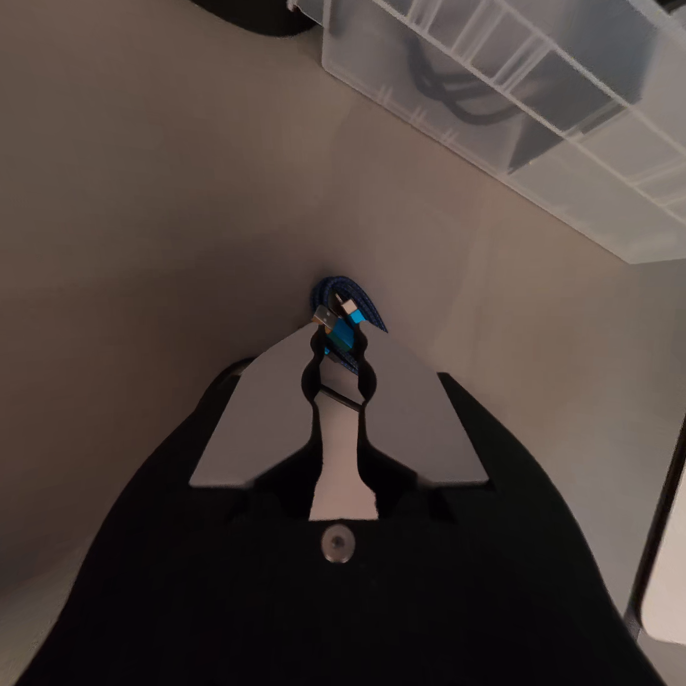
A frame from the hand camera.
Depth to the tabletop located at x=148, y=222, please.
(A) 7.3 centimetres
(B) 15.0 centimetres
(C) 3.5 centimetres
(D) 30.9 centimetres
B
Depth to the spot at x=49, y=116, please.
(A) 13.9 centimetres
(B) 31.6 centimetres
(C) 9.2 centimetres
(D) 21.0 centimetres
A
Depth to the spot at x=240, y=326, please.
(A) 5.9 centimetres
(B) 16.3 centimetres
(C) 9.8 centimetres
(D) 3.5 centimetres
B
